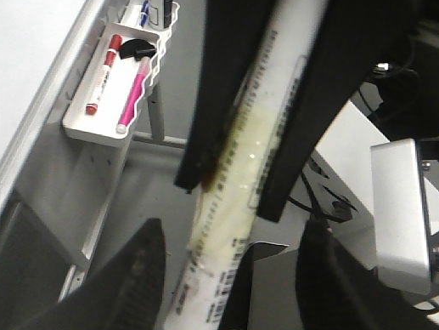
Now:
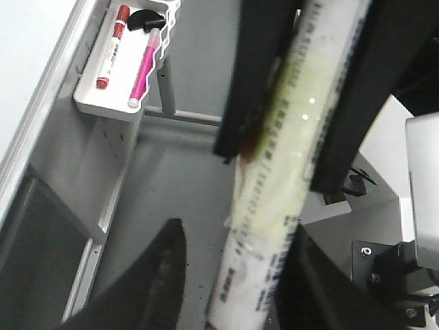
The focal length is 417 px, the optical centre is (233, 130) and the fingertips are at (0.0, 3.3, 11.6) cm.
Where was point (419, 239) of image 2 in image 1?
[379, 259]
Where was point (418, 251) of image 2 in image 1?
[379, 271]
